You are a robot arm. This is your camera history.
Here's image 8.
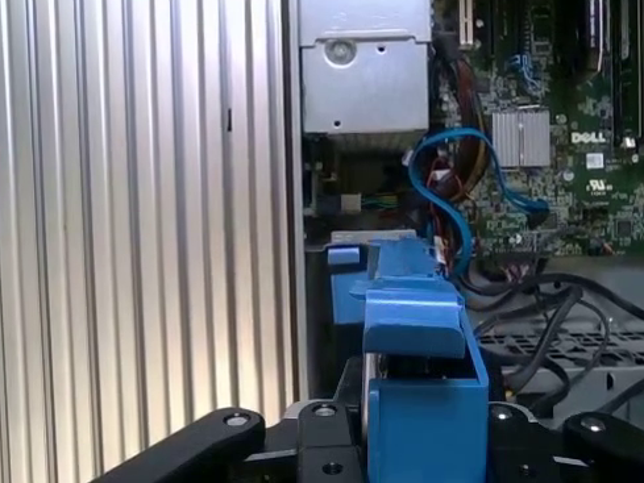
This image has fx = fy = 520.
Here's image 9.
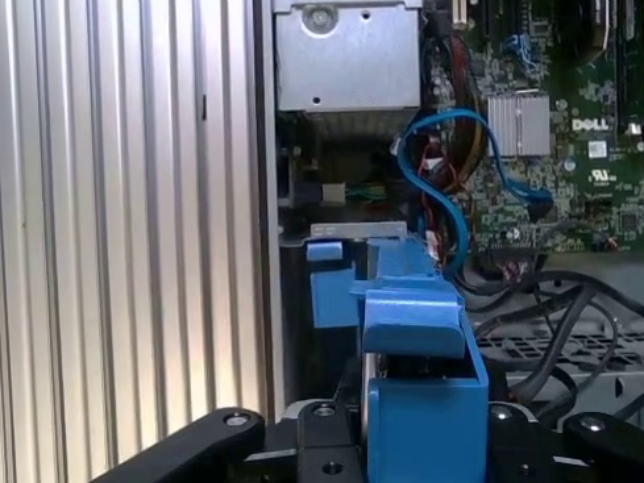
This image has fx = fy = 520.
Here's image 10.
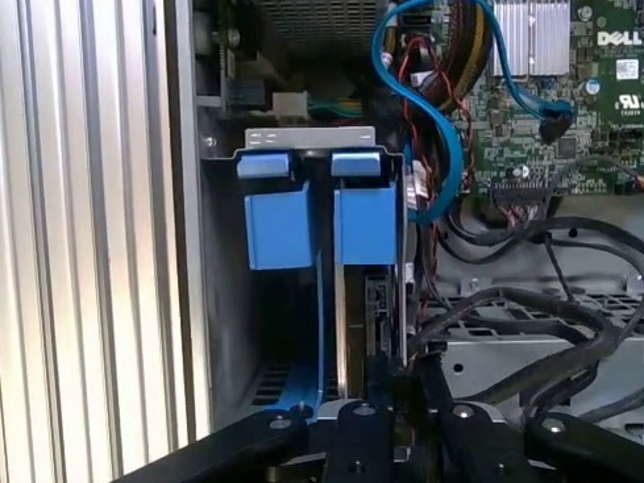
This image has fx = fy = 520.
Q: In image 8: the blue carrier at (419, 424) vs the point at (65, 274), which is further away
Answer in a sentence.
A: It would be the point at (65, 274).
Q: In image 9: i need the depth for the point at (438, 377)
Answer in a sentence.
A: It's about 11.1 cm away.
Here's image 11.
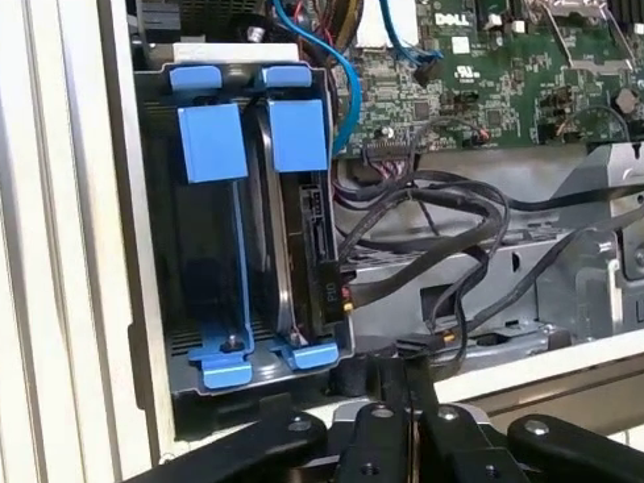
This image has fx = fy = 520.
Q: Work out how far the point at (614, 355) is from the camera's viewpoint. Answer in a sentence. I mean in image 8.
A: Its depth is about 34.2 cm.
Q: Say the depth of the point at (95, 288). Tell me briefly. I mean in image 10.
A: About 35.6 cm from the camera.
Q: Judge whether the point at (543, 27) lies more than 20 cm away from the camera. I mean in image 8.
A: Yes
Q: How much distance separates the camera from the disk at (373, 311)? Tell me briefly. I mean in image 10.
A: Around 18.7 cm.
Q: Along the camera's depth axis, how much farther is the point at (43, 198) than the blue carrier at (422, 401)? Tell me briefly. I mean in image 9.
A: 30.4 cm farther.
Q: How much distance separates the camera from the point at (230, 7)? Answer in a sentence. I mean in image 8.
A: I'd say 42.5 cm.
